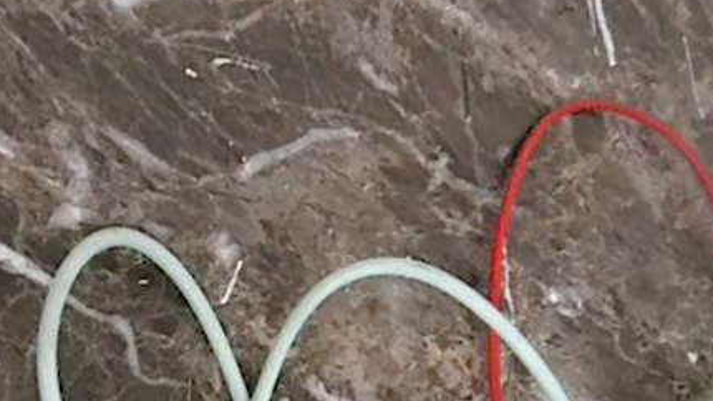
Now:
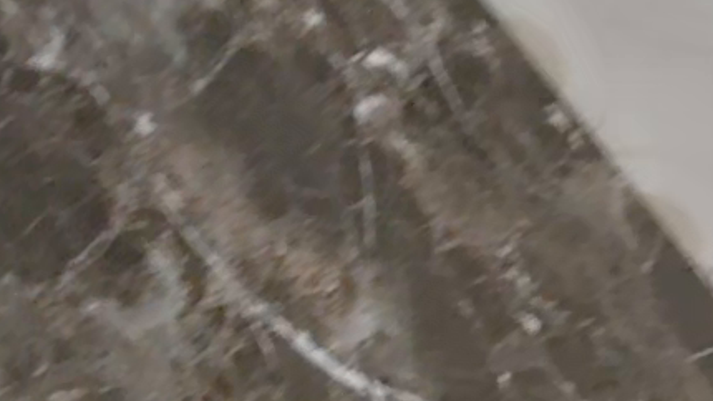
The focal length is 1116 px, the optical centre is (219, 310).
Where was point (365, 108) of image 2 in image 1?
out of view
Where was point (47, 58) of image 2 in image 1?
out of view
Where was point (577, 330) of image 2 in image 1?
out of view
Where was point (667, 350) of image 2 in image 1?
out of view
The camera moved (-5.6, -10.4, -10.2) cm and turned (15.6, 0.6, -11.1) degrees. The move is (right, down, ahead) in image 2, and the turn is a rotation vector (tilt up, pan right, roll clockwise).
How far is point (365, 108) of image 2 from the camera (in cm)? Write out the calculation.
In image 1: out of view, so can't triangulate
Depth by eye ≈ 48.4 cm
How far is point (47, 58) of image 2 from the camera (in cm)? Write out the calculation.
In image 1: out of view, so can't triangulate
Depth by eye ≈ 41.0 cm
